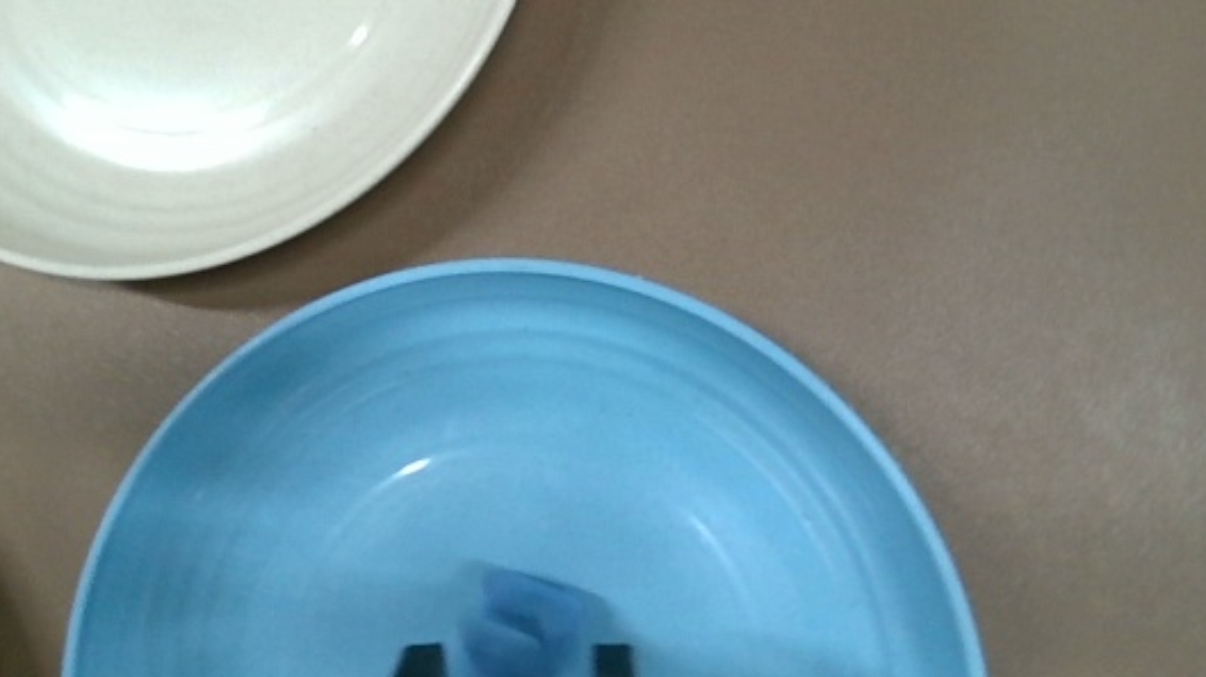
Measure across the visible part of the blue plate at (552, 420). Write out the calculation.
Physical size ≈ 17.8 cm
Edge pixels: (101, 529), (951, 564)
Apparent size = √((951 − 101)² + (564 − 529)²) = 851 px
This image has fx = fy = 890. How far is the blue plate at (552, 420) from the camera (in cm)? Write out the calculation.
Depth = focal length × physical size ÷ apparent size = 890 × 17.8 ÷ 851 = 18.6 cm
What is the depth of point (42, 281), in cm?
22.7
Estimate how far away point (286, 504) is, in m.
0.21
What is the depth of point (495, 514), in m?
0.20
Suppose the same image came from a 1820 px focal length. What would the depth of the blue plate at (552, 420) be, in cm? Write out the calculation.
Depth = focal length × physical size ÷ apparent size = 1820 × 17.8 ÷ 851 = 38.1 cm
